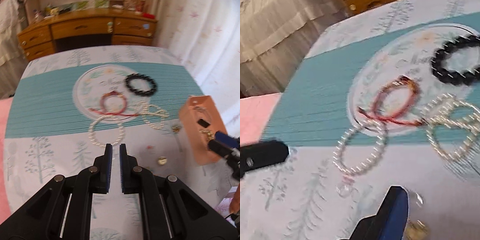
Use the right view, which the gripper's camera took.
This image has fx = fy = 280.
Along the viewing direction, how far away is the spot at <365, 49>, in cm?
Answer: 50.5 cm
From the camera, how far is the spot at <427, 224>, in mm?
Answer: 225 mm
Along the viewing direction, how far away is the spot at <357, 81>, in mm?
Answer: 445 mm
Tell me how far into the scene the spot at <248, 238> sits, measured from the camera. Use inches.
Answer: 15.1 in
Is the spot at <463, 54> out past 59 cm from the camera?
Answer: no
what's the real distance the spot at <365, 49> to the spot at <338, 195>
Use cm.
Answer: 29.0 cm
